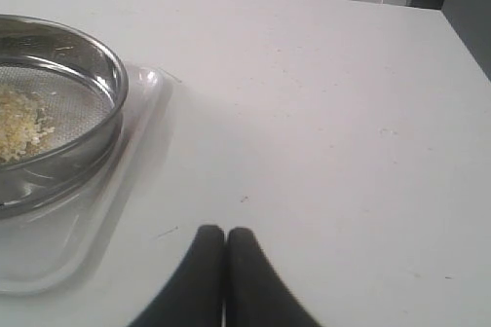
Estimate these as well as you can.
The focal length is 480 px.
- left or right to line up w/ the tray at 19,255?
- left
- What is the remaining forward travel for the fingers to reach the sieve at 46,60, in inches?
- about 12.9 inches
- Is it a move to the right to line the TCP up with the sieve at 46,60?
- no
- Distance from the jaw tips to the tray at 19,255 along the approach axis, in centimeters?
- about 15.0 centimeters
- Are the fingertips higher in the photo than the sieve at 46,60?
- no
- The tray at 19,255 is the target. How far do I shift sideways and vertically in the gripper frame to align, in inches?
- left: 4.8 inches / down: 3.9 inches
